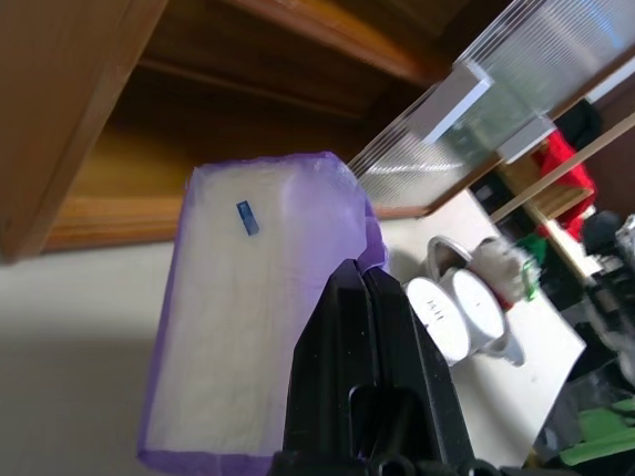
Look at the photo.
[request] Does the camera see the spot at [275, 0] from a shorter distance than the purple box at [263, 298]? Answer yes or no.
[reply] no
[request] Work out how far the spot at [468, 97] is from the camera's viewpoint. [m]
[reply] It's about 0.286 meters away.
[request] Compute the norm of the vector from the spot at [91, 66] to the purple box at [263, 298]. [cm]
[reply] About 10.0 centimeters, straight-line.
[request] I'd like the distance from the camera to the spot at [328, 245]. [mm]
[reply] It's 146 millimeters away.
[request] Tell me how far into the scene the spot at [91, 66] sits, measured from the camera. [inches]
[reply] About 6.0 inches from the camera.
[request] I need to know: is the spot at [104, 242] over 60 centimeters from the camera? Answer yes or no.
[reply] no
